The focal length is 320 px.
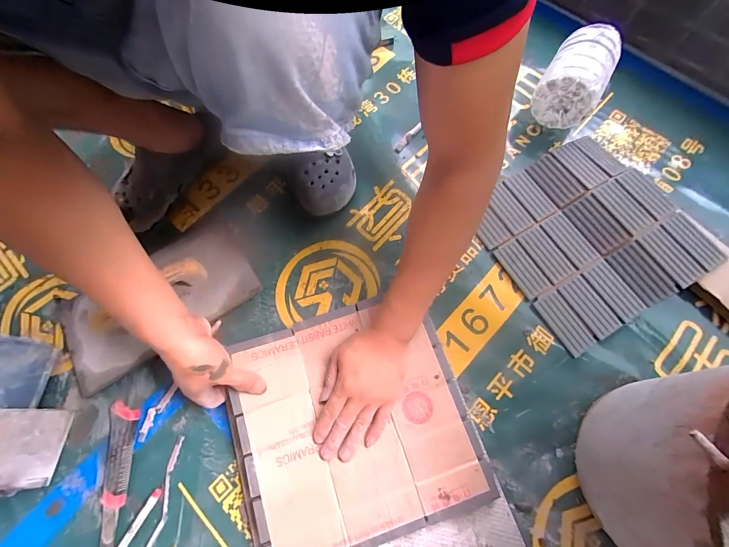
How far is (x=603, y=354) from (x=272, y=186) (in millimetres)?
589

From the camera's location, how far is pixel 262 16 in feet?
0.56

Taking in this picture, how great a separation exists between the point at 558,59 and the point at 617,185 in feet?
0.77

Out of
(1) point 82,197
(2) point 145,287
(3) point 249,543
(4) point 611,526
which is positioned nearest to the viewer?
(1) point 82,197

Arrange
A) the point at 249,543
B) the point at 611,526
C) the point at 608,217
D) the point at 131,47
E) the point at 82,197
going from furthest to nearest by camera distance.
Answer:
the point at 608,217, the point at 249,543, the point at 611,526, the point at 82,197, the point at 131,47

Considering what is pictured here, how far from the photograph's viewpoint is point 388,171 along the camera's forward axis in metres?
0.58

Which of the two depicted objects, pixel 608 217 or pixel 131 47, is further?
pixel 608 217

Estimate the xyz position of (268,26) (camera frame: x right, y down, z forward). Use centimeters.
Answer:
(-5.2, -13.3, 17.2)

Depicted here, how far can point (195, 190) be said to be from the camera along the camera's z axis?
0.57m

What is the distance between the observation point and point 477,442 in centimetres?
42.0

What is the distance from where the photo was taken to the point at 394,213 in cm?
54.6

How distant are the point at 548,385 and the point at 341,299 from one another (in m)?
0.33

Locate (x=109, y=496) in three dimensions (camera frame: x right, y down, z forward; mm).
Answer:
(-332, 290, 414)

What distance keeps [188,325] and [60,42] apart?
1.047 ft

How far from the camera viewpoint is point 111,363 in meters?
0.48

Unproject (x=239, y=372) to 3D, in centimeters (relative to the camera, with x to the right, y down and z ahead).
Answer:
(-15.5, 12.3, 39.4)

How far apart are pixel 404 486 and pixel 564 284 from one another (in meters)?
0.38

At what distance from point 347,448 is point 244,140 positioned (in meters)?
0.38

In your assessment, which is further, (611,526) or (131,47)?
(611,526)

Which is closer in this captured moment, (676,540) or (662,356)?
(676,540)

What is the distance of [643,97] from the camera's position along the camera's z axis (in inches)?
23.71

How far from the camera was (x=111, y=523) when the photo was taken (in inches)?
16.34

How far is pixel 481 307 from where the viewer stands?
0.50 metres
